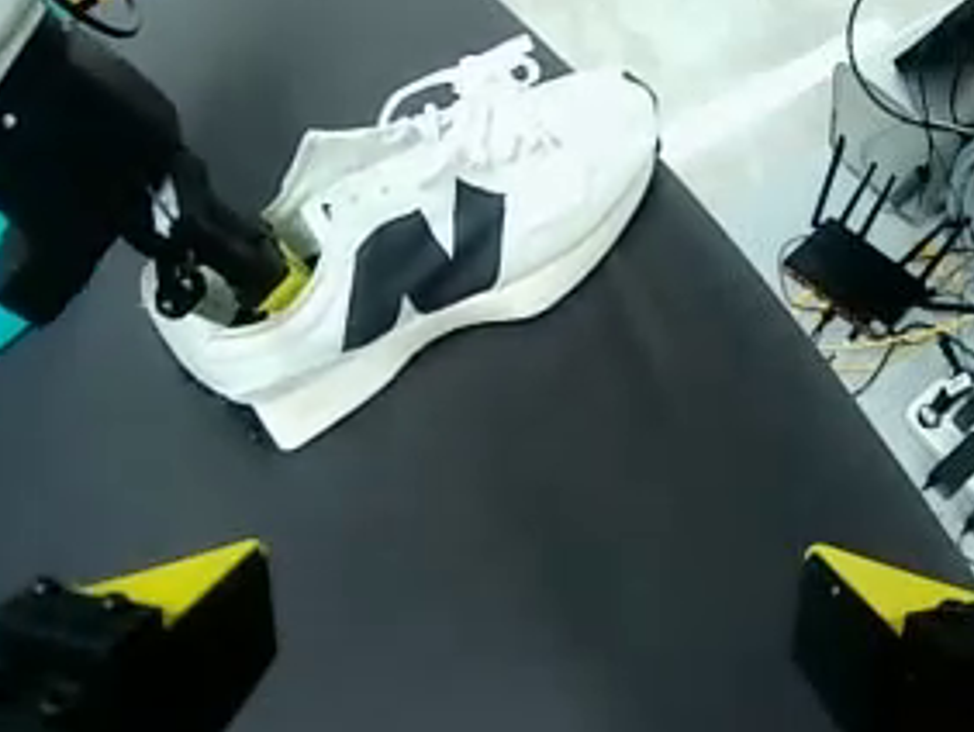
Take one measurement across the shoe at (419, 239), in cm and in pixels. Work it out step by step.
Real size ≈ 11.5 cm
Endpoints: (360, 131), (467, 325)
Size in the image = √((467 - 360)² + (325 - 131)²) = 222 px
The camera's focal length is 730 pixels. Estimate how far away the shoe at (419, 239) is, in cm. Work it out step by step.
Distance = focal length × real size / size in the image = 730 × 11.5 / 222 = 37.8 cm
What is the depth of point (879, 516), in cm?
28.7
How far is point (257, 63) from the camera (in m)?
0.614
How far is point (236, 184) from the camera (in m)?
0.523
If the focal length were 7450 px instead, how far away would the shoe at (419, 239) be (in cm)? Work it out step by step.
Distance = focal length × real size / size in the image = 7450 × 11.5 / 222 = 385.9 cm
